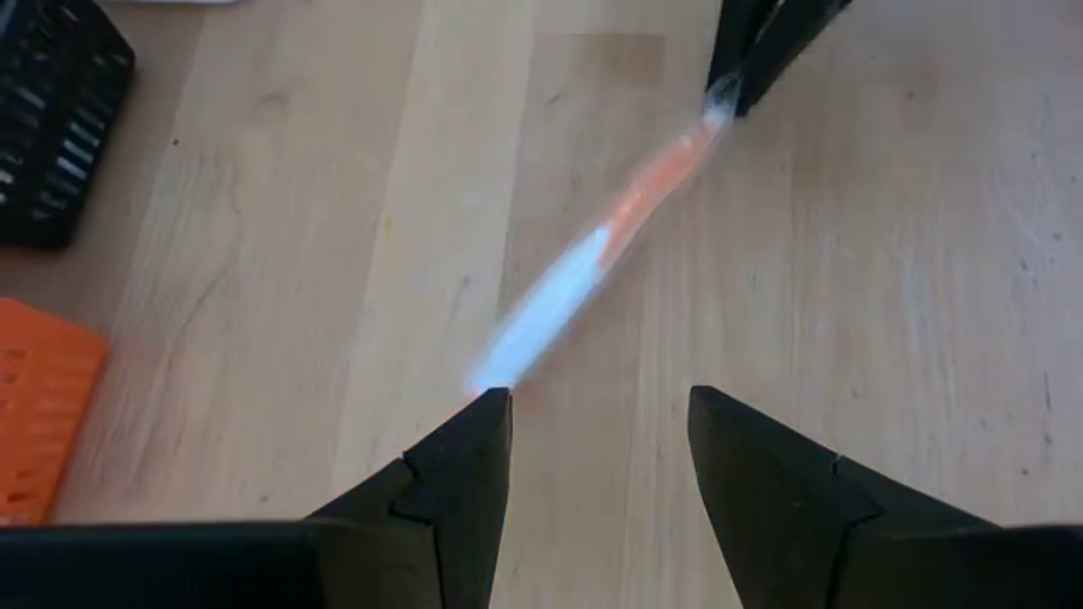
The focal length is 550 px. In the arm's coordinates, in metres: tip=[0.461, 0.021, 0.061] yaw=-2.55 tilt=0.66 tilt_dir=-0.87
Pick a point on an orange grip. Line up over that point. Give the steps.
Orange grip: at (652, 183)
Where the gripper would land: (598, 431)
Offset right in the image ≈ 0.022 m
Offset up in the image ≈ 0.081 m
Image right, in the arm's axes = (cos(yaw), sin(yaw)) = (cos(-2.55), sin(-2.55)) = (-0.830, -0.558)
Image up, in the arm's axes = (-sin(yaw), cos(yaw)) = (0.558, -0.830)
Move = offset right · image right + offset up · image up = 0.022 · (-0.830, -0.558) + 0.081 · (0.558, -0.830) = (0.027, -0.080) m
Target = tip + move = (0.461, 0.021) + (0.027, -0.080) = (0.488, -0.059) m
Length of the move = √(0.027² + (-0.080)²) = 0.084 m
Lined up before the move (within 0.02 m)? 0.084 ≥ 0.02, so no
